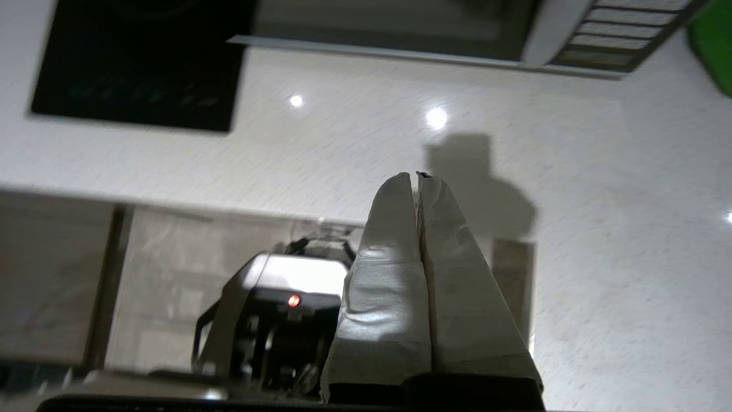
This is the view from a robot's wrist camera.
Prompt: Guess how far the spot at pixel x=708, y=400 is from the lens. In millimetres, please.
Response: I'd estimate 399 mm.

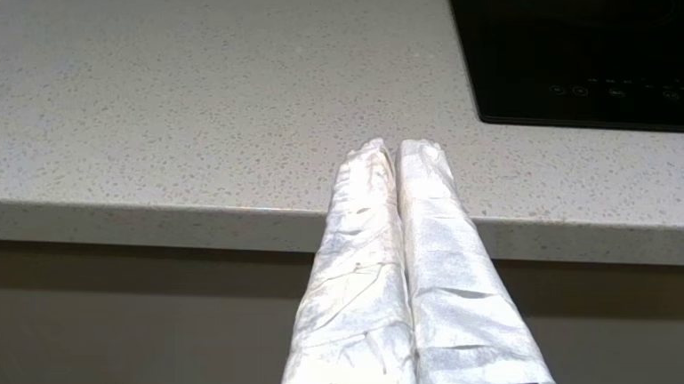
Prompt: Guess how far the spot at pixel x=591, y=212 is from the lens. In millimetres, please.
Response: I'd estimate 387 mm.

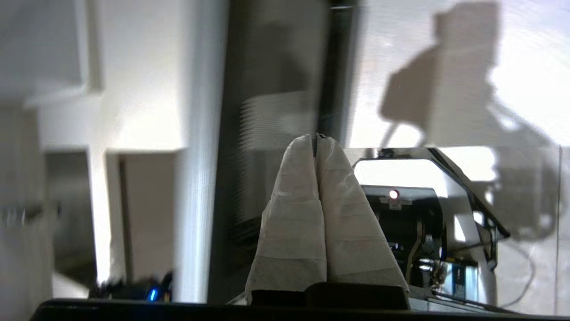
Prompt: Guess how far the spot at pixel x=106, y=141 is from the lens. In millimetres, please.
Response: I'd estimate 853 mm.

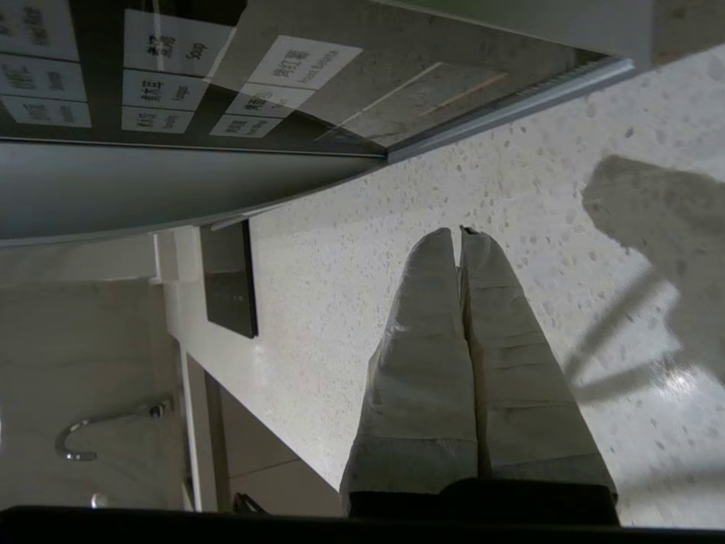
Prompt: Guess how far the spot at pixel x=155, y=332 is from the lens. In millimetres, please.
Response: I'd estimate 1204 mm.

